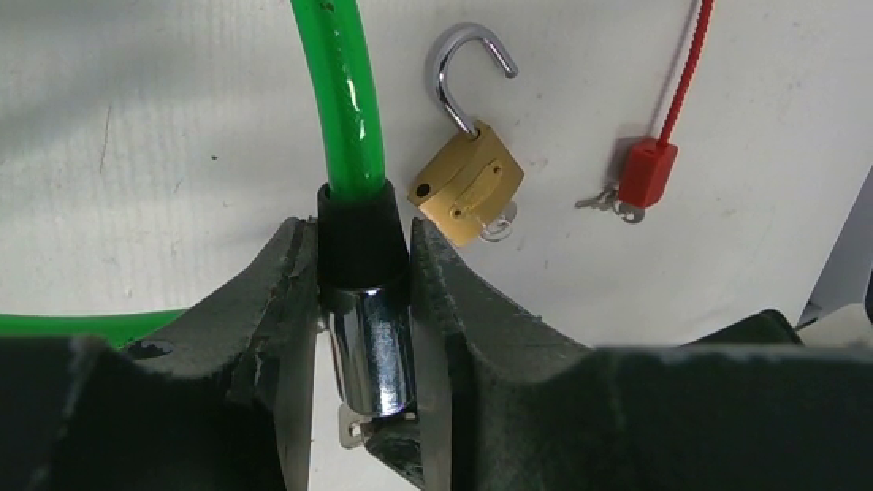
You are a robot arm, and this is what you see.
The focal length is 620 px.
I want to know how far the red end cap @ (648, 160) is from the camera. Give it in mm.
328 mm
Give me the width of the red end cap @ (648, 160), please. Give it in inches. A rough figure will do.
1 in
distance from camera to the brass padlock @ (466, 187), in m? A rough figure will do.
0.27 m
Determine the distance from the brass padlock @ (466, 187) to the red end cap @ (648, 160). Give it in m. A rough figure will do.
0.12 m
